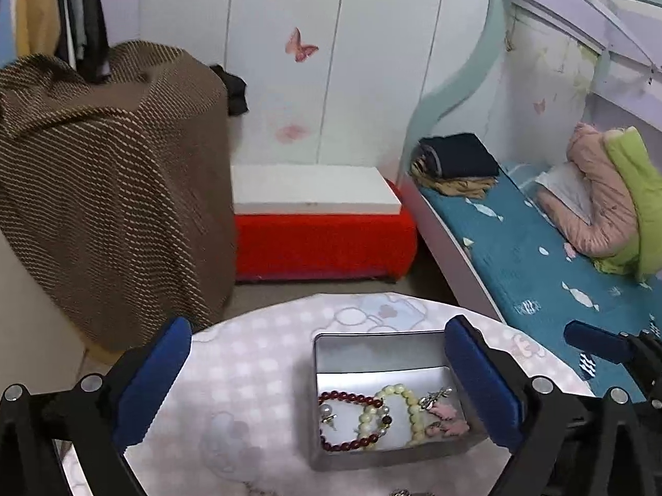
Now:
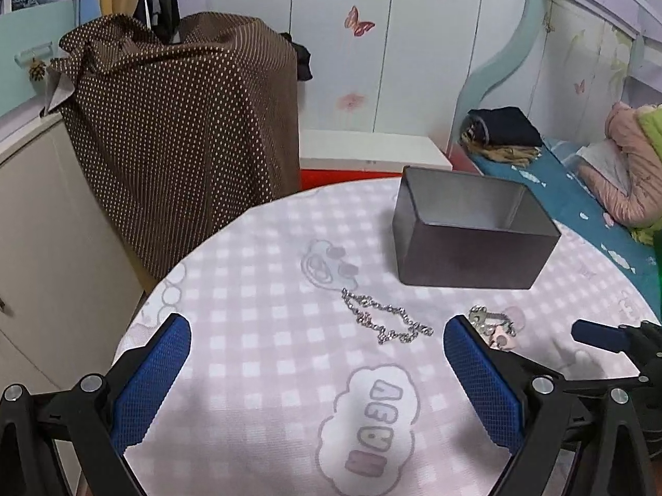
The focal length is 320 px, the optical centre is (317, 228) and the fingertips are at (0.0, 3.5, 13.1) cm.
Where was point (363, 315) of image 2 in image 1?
out of view
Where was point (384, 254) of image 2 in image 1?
[294, 429]
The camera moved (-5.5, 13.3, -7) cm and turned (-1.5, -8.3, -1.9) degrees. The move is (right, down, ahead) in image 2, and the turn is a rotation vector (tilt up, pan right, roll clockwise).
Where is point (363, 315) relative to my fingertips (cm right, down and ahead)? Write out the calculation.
Same point in image 1: out of view, so can't triangulate
Estimated depth ≈ 23.9 cm
Right of the camera ≈ 3.5 cm
Down from the camera ≈ 6.8 cm
Offset = (right, down, depth) - fingertips = (3.5, 6.8, 23.9) - (0.0, 3.5, 13.1) = (3.5, 3.3, 10.8) cm
Between the fingers? no
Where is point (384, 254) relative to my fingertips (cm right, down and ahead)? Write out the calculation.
Same point in image 1: (294, 429)
Lens distortion: too large to triangulate
Estimated depth ≈ 29.6 cm
Right of the camera = (x - centre x) * depth / focal length = (384 - 317) * 29.6 / 320 = 6.2 cm
Down from the camera = (y - centre y) * depth / focal length = (254 - 228) * 29.6 / 320 = 2.4 cm
Offset = (right, down, depth) - fingertips = (6.2, 2.4, 29.6) - (0.0, 3.5, 13.1) = (6.2, -1.1, 16.5) cm
Between the fingers? no
